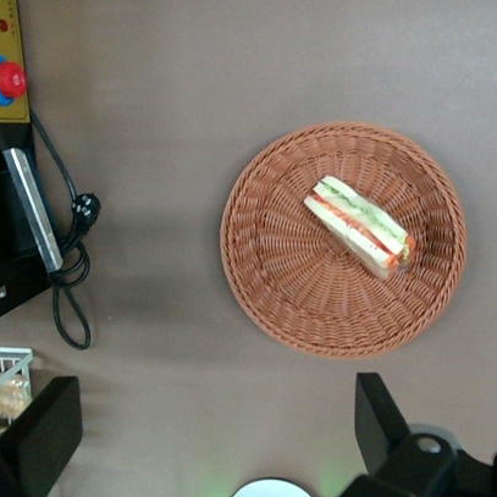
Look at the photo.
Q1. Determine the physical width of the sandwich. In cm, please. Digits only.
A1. 5.2

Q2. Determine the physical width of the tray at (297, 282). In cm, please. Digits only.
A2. 29.3

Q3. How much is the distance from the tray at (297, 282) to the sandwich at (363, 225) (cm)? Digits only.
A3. 15.1

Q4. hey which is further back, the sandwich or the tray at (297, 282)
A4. tray

